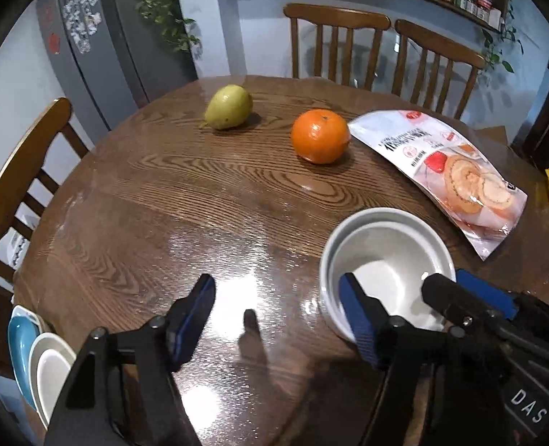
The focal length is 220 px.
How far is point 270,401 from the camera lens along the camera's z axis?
0.401 feet

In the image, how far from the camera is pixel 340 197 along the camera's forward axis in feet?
0.680

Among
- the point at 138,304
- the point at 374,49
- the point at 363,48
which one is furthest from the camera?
the point at 363,48

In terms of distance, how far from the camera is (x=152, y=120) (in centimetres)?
32.5

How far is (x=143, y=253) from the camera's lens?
0.192 metres

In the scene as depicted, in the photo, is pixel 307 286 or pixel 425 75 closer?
pixel 307 286

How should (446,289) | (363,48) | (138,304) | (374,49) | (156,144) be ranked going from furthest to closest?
(363,48) > (374,49) > (156,144) > (138,304) > (446,289)

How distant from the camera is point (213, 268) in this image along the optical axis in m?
0.180

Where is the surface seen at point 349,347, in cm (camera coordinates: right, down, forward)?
(5.4, 9.3, 13.9)

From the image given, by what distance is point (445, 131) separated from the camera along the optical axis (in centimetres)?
21.4

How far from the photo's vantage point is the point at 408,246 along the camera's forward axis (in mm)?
125

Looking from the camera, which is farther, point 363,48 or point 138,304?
point 363,48

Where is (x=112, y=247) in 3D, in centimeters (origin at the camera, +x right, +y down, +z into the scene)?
(-18.0, 2.8, 19.7)

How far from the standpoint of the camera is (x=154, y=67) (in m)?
0.788

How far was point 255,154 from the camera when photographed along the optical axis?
0.247 m

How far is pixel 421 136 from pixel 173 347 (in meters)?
0.301

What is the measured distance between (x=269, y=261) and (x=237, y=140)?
164 mm

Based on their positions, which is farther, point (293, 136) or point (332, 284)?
point (293, 136)

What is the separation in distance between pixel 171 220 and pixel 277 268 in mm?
120

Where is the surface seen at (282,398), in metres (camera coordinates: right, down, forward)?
(0.004, 0.127, 0.123)

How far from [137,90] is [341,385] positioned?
3.990 feet

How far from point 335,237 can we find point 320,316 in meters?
0.074

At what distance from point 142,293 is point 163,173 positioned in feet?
0.483
